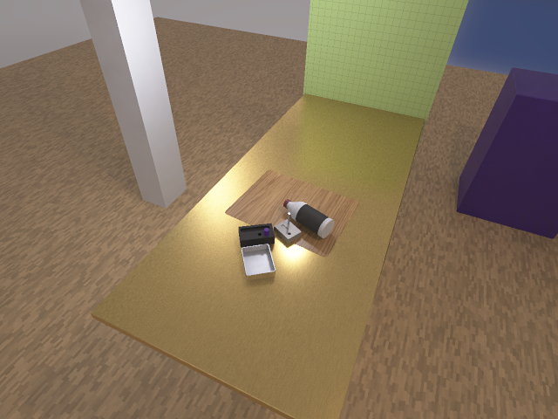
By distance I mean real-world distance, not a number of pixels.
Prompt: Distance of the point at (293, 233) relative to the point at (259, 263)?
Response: 150 mm

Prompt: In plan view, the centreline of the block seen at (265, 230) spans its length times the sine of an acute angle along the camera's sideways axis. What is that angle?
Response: 78°

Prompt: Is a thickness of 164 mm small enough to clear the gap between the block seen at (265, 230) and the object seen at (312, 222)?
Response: No

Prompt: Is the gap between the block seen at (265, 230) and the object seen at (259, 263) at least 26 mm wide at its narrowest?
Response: No

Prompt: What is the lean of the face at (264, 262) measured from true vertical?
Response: 90°

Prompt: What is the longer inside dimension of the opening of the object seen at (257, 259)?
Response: 102 mm

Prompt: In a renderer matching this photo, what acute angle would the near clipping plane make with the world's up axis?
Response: 42°

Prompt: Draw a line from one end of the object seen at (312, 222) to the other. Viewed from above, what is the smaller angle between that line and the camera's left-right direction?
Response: 43°

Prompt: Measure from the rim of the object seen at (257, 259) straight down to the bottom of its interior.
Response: 20 mm

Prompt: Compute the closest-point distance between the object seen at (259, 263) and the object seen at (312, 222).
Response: 138 mm

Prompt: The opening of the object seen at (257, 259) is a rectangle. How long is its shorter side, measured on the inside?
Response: 80 mm

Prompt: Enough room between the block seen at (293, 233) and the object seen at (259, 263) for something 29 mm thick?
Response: Yes

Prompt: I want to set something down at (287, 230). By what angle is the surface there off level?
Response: 2°

